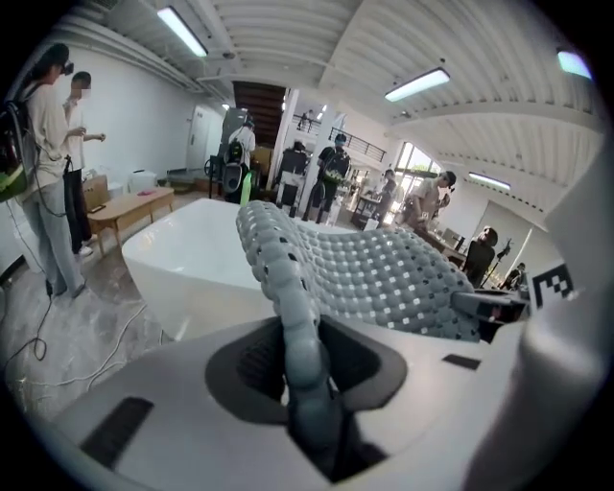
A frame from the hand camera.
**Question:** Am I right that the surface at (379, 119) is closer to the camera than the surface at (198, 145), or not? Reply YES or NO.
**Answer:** YES

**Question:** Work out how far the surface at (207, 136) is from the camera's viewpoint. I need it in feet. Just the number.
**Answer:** 11.5

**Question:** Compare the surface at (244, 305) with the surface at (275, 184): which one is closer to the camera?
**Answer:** surface at (244, 305)

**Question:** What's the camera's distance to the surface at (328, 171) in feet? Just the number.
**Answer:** 6.4

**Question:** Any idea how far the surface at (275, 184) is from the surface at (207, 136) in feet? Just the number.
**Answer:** 10.8

